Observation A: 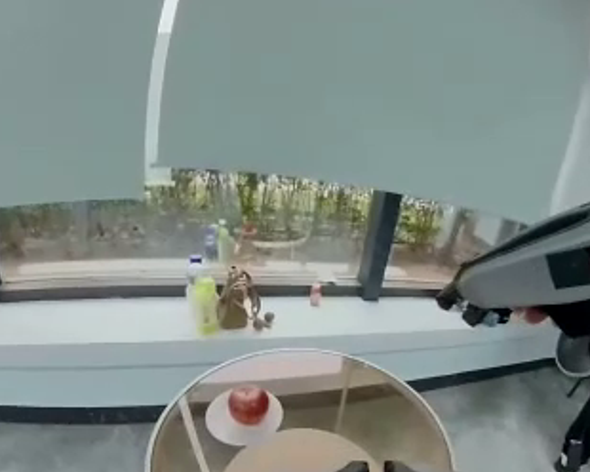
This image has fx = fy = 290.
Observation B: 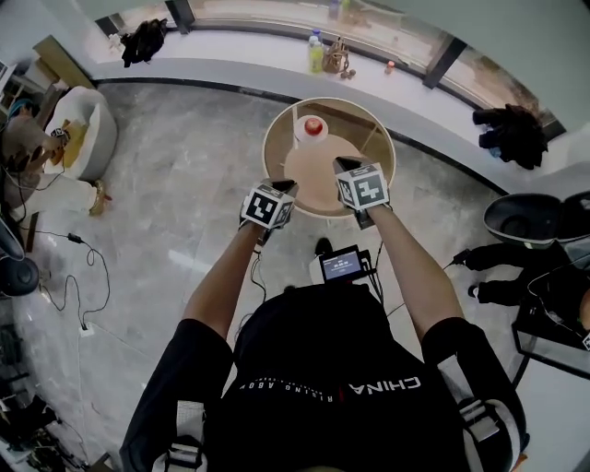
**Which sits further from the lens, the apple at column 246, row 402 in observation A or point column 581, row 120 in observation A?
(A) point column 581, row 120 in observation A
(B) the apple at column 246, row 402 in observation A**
(A) point column 581, row 120 in observation A

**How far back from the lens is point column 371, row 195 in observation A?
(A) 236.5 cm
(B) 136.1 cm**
(B) 136.1 cm

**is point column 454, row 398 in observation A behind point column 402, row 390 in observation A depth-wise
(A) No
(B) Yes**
(B) Yes

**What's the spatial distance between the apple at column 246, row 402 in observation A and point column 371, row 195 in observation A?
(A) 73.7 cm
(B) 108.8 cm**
(B) 108.8 cm

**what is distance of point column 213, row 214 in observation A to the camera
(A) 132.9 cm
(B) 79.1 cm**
(A) 132.9 cm

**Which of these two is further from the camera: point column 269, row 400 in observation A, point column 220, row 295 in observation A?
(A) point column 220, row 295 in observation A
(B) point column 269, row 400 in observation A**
(A) point column 220, row 295 in observation A

